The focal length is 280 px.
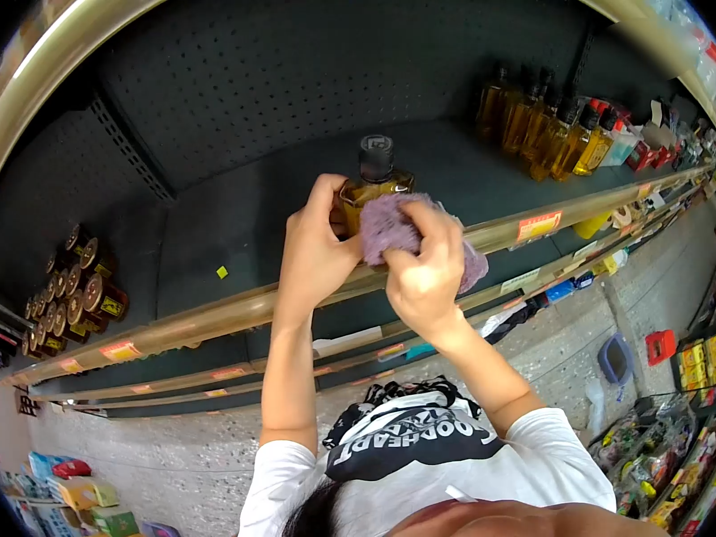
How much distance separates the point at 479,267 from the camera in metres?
0.282

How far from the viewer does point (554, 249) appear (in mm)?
682

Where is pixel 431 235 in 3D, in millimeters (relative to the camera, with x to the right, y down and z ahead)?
(59, -26, 214)

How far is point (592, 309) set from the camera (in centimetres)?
137.9

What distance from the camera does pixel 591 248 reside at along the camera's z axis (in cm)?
62.0

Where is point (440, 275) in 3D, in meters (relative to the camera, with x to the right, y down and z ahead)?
(0.069, 0.006, 0.225)

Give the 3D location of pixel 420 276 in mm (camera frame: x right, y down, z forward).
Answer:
(52, 7, 225)

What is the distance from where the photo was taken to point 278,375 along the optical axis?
0.284 m

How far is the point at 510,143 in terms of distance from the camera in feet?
1.281

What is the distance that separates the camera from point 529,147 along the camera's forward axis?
368mm

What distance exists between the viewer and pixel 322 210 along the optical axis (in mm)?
239

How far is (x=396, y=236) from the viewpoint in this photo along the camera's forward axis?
216 mm
